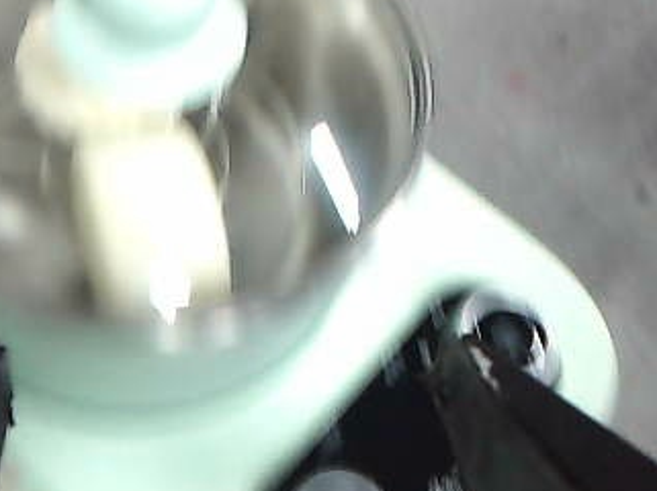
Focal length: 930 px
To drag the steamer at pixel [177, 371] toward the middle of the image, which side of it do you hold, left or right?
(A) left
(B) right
(B) right
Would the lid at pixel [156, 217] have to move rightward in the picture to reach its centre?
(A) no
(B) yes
(B) yes
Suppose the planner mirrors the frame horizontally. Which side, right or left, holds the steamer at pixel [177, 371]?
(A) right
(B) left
(A) right
